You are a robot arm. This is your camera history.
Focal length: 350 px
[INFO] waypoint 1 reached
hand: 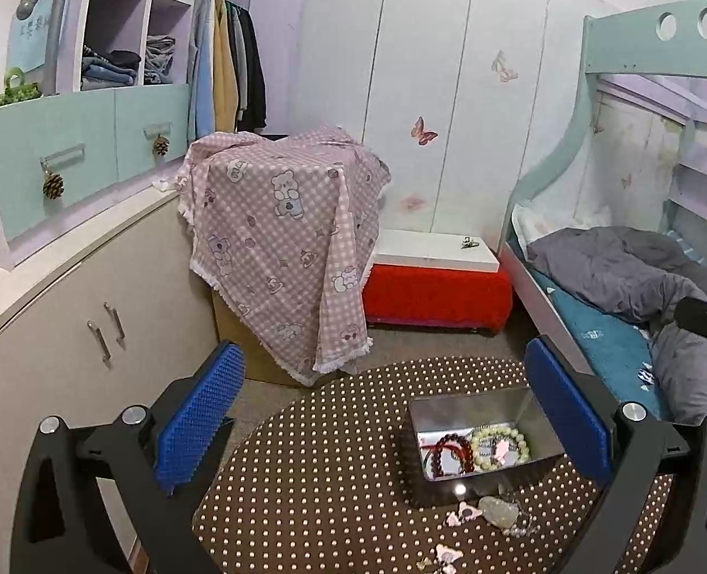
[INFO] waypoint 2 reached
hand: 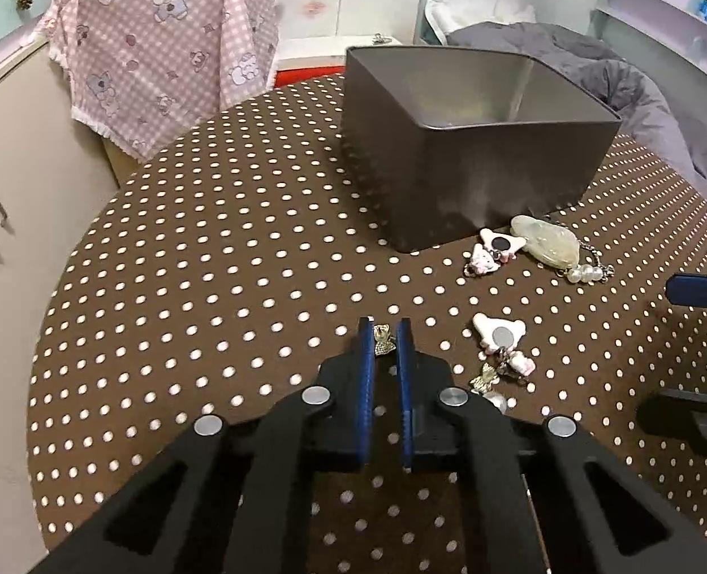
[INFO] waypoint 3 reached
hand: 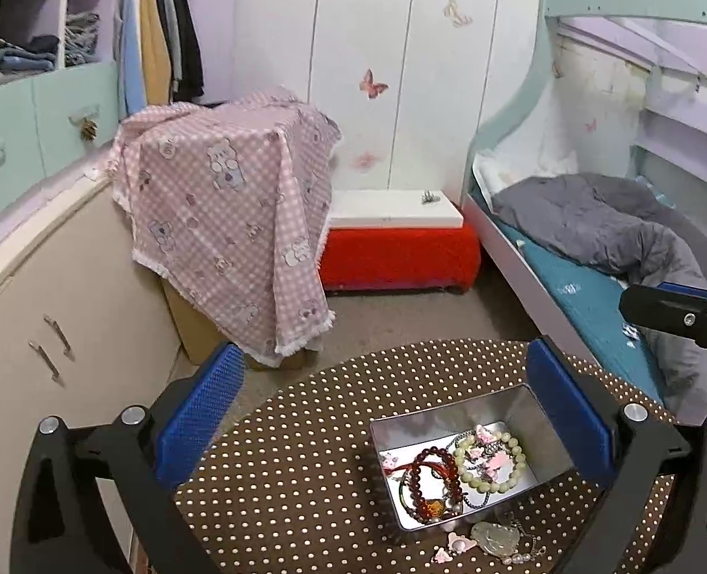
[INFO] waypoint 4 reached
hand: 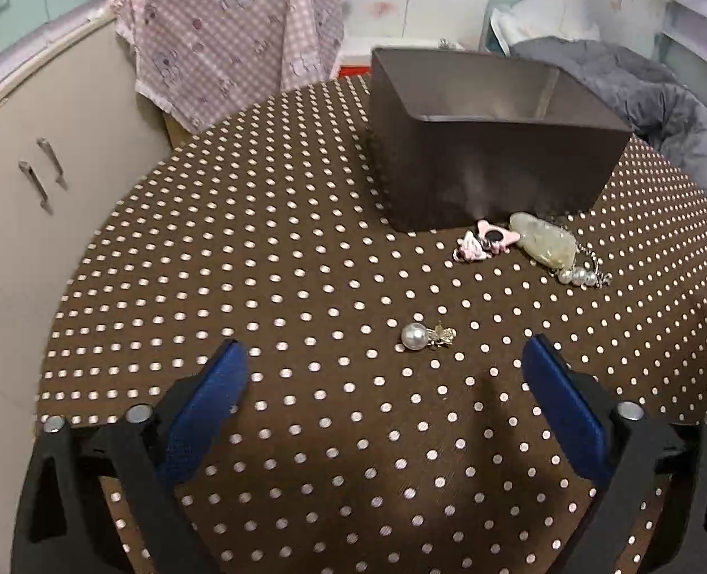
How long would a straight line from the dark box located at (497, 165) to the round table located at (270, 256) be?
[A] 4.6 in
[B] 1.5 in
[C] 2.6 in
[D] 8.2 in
A
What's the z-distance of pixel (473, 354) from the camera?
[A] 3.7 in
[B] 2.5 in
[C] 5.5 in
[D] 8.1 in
C
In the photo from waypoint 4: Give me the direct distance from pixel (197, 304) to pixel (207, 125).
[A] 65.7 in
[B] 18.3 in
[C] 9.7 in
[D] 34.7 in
D
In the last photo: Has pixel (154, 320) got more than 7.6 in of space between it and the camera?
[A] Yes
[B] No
B
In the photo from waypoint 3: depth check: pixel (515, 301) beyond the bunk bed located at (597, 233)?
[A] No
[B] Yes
B
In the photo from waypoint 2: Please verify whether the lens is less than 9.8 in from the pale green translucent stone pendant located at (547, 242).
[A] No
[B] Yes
B
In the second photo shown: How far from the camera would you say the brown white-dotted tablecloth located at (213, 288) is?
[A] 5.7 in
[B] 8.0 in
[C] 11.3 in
A
